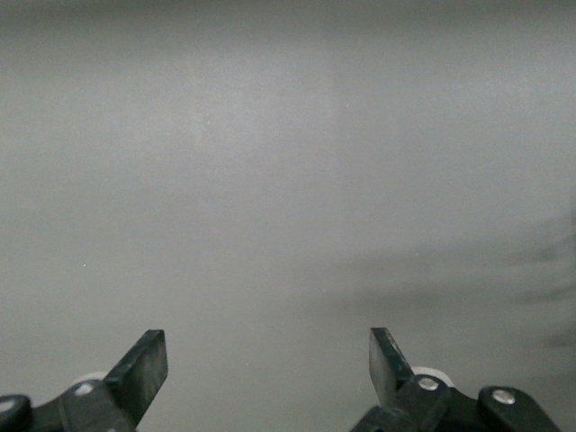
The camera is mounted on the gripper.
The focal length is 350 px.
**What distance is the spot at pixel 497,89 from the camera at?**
516 mm

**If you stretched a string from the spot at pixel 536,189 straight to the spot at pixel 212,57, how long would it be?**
537 mm

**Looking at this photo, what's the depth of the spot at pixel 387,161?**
537 mm

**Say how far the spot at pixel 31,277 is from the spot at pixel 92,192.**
185 mm

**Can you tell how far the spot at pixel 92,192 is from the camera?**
561 mm

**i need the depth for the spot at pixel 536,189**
534 mm

